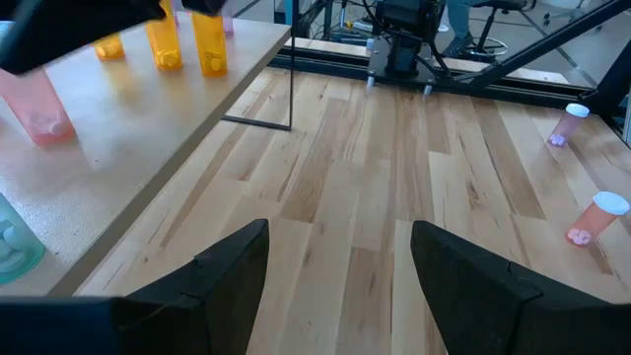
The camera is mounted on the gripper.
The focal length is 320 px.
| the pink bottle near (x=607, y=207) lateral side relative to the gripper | right |
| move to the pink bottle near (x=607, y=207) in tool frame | right 27.3 cm, then down 7.5 cm, then forward 18.6 cm |
